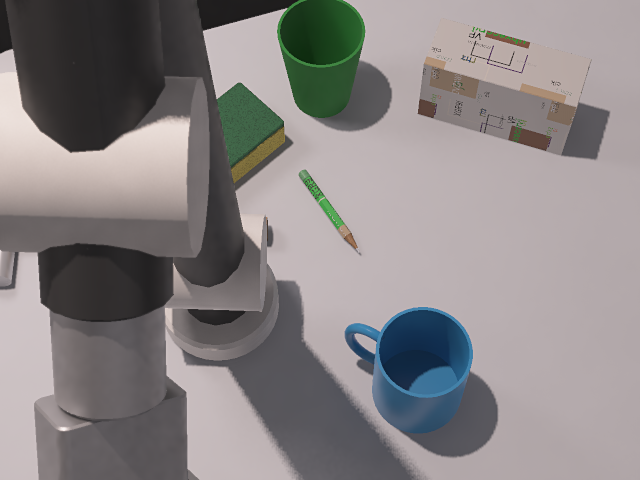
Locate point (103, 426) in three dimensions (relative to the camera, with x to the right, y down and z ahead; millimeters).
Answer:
(-113, 97, 627)

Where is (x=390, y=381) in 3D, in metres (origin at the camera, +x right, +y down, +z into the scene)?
(0.063, 0.126, 1.069)

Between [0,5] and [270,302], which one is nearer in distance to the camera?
[270,302]

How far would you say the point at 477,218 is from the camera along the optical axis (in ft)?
4.129

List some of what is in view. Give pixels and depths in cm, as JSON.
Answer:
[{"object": "box", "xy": [502, 85], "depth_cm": 121.9}, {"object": "mug", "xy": [416, 366], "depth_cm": 118.0}]

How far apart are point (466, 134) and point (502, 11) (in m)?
0.173

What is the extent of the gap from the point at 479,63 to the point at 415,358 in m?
0.309

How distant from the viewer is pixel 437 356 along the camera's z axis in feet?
3.888

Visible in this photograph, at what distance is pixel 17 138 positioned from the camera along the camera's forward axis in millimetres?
558

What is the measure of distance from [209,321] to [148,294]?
564 mm

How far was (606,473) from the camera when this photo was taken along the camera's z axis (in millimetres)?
1135

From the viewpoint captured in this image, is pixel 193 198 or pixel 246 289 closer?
pixel 193 198

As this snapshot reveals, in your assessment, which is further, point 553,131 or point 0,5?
point 0,5

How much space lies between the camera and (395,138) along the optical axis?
1.303 meters

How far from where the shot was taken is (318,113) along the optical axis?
1306mm

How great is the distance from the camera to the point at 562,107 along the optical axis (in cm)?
121.6

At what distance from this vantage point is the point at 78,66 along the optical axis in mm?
531

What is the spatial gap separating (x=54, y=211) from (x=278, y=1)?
1.365 m
